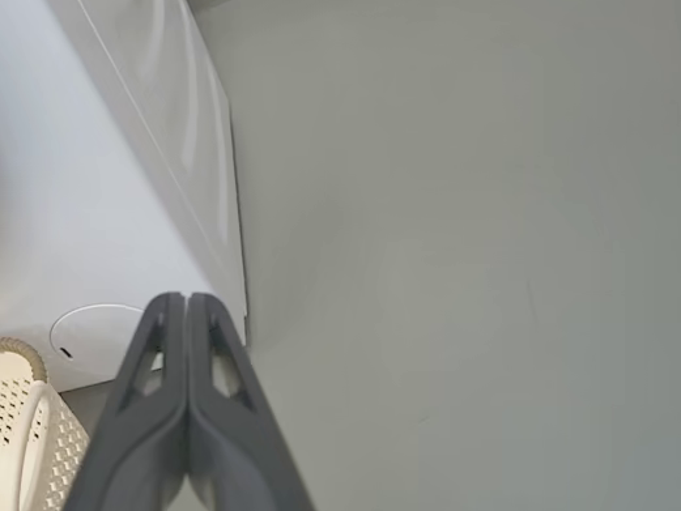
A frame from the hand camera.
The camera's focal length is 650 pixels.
the depth at pixel (331,239)? Use cm. Number only.
63.4
Relative to the camera, is pixel (72,26) farther off than pixel (519,450)? Reply YES or NO.
NO
Is pixel (493,456) in front of pixel (89,124), as seen from the camera? Reply YES or NO.
NO
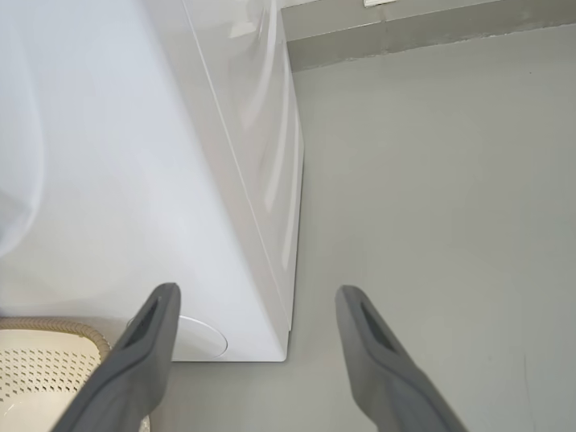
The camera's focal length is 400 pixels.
the depth at pixel (545,229)? Use cm. Number only.
47.9
Relative to the camera, is pixel (32,201) farther off than pixel (188,398)? Reply YES or NO.
NO
Is pixel (294,364) in front of pixel (493,213), as seen from the camera? Reply YES or NO.
YES
